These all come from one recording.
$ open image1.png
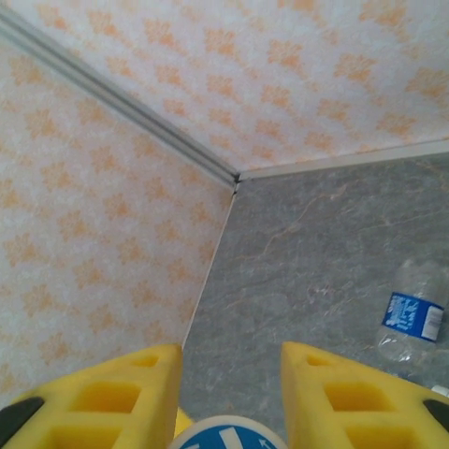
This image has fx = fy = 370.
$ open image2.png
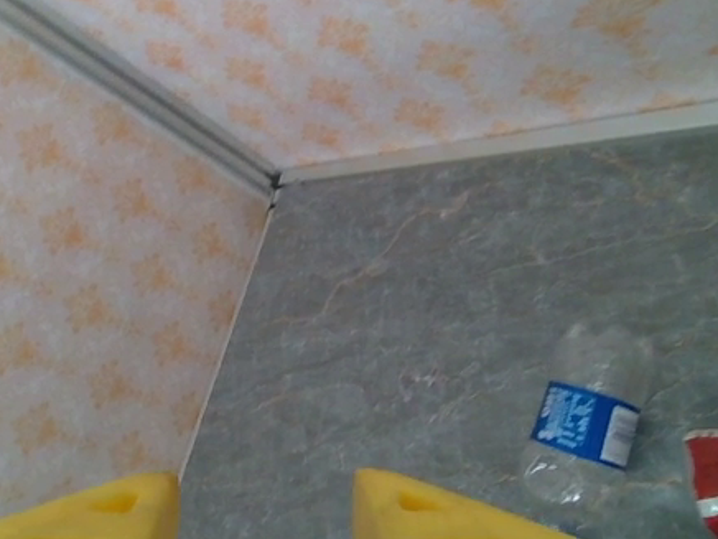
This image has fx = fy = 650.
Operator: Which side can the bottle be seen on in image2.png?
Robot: right
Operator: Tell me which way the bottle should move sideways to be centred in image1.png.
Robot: left
